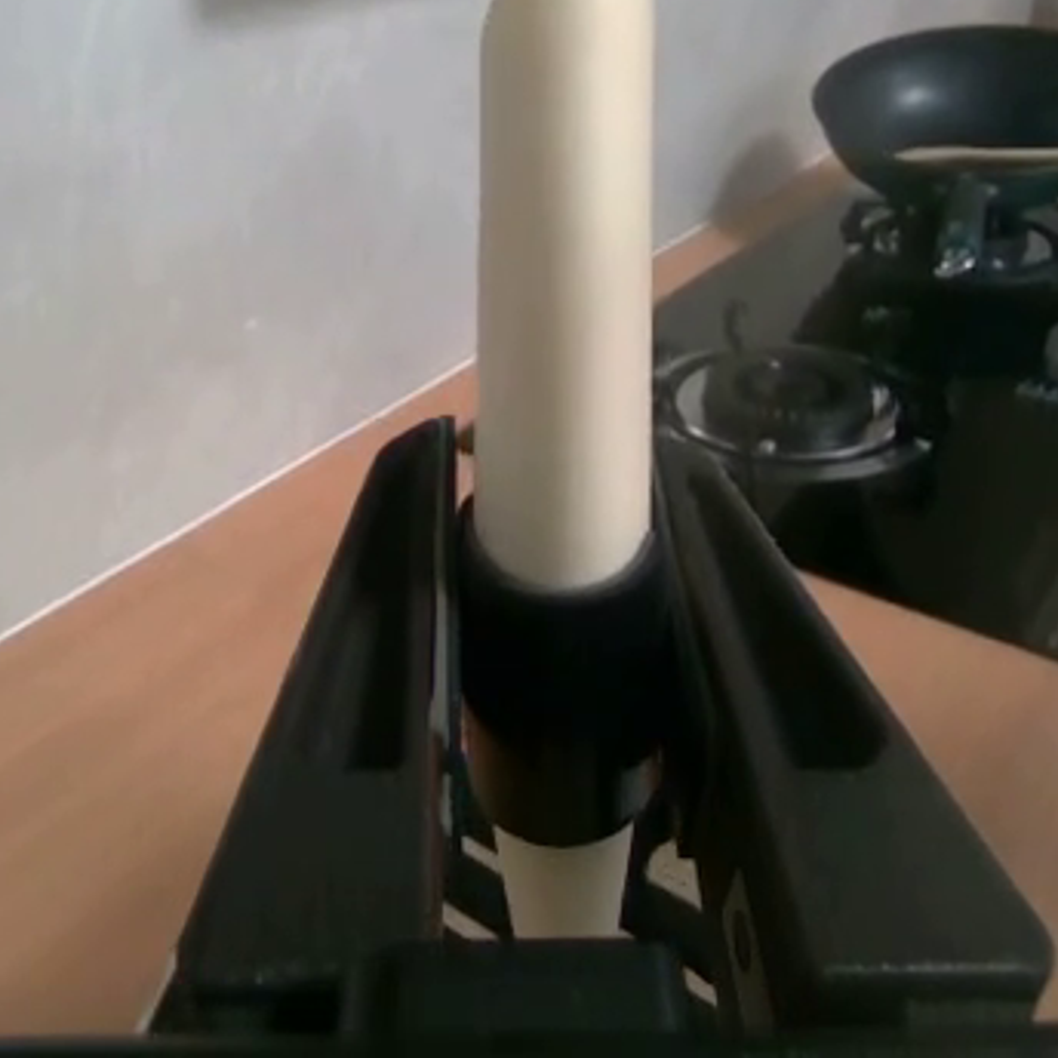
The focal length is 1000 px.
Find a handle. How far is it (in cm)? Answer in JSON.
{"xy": [970, 207], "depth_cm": 79.1}
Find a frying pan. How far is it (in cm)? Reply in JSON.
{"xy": [988, 87], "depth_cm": 96.5}
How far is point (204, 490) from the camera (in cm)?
67.9
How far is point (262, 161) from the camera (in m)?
0.629
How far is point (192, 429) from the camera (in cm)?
65.7
